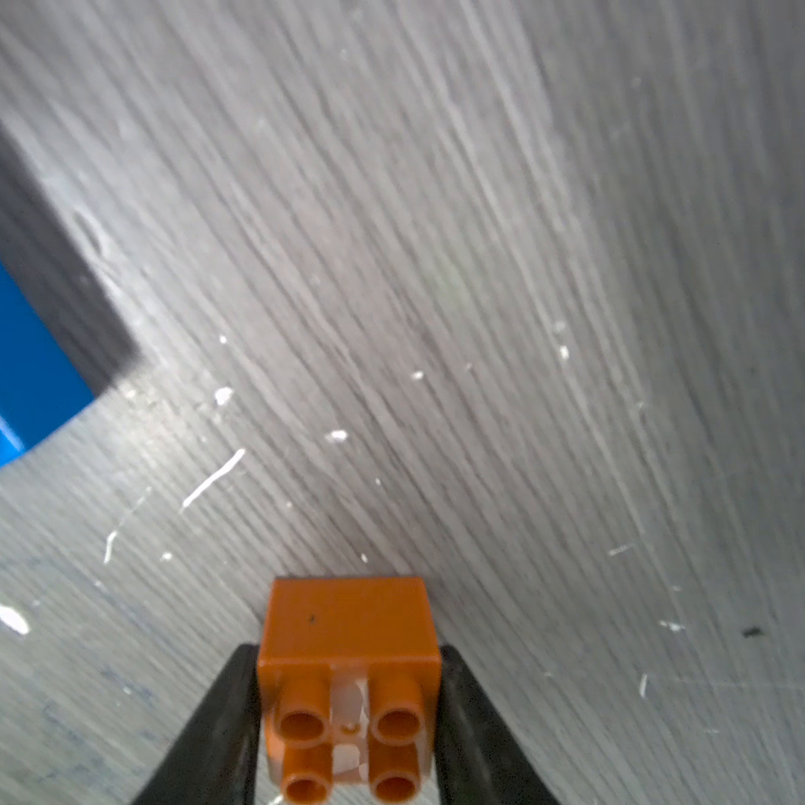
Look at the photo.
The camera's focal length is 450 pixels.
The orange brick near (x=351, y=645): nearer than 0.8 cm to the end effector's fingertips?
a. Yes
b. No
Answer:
b.
